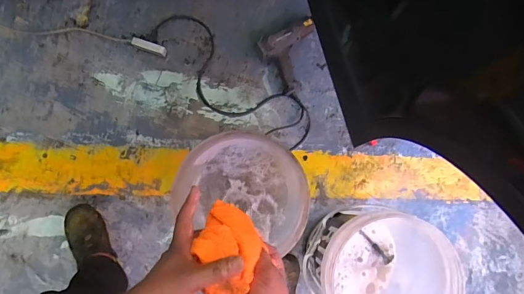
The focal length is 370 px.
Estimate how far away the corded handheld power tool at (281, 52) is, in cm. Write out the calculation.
Edge pixels: (269, 35), (293, 92)
Real span across the line of sight ≈ 19.9 cm
Apparent span = √((293 - 269)² + (92 - 35)²) = 62 px
Distance from the camera = focal length × real span / apparent span = 370 × 19.9 / 62 = 118.8 cm
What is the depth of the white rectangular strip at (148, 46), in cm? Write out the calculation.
Edge pixels: (131, 40), (166, 52)
Real span across the line of sight ≈ 11.9 cm
Apparent span = √((166 - 131)² + (52 - 40)²) = 37 px
Distance from the camera = focal length × real span / apparent span = 370 × 11.9 / 37 = 119.0 cm
